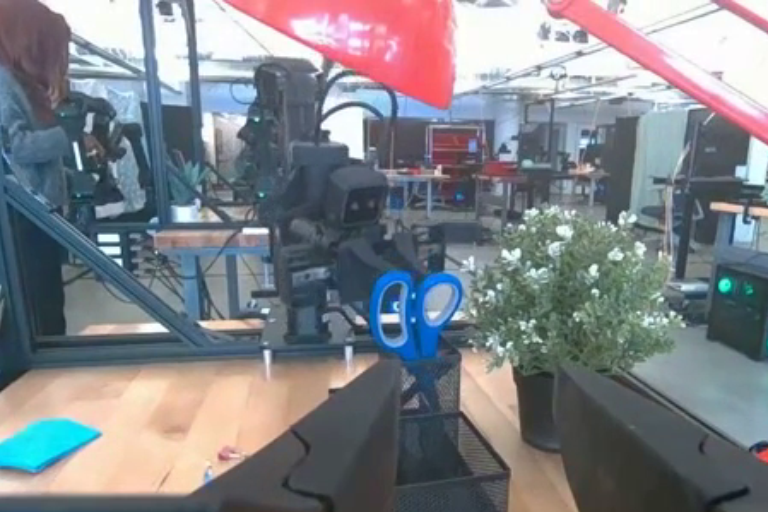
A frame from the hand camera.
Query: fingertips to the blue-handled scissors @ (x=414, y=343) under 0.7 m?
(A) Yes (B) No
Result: A
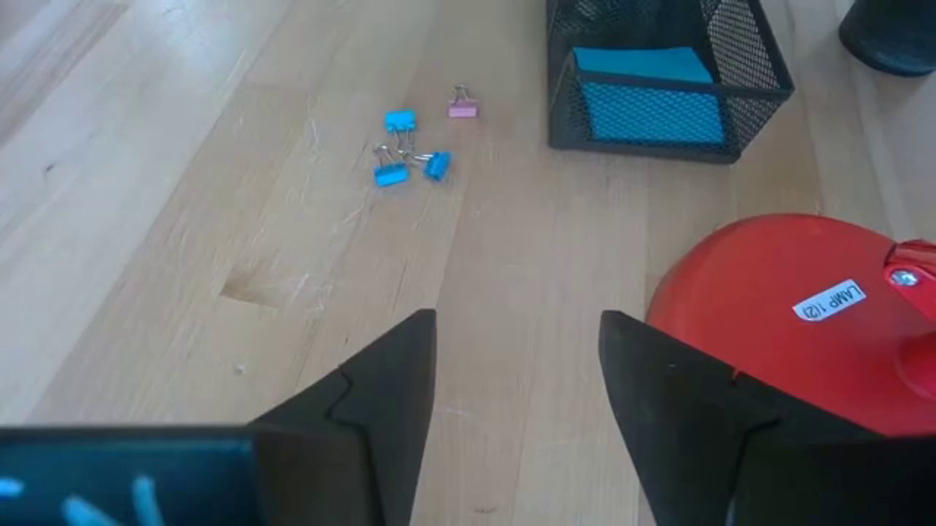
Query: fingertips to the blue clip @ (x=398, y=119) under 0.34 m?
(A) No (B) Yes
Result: B
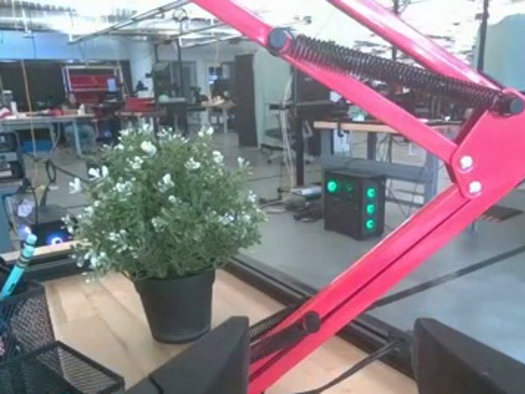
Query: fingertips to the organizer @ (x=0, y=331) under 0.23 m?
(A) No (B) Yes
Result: A
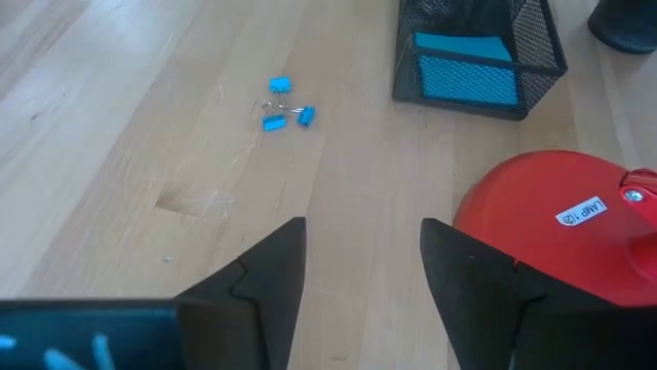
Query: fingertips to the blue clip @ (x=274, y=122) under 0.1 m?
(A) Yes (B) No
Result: B
